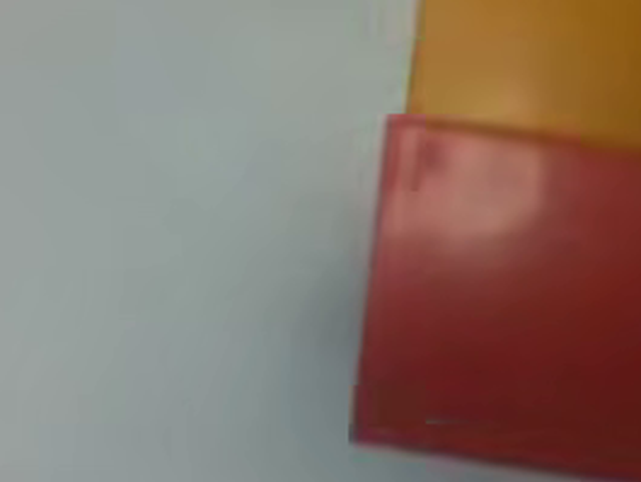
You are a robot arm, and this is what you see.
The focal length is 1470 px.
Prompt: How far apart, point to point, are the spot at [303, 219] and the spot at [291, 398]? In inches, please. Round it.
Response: roughly 1 inch

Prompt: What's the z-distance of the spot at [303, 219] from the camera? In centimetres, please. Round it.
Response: roughly 23 centimetres

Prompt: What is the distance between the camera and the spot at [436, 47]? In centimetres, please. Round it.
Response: roughly 17 centimetres

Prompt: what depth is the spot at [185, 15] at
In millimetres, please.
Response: roughly 230 millimetres

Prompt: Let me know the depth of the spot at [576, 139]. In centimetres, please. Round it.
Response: roughly 17 centimetres

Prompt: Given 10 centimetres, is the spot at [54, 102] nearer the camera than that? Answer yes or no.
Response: no

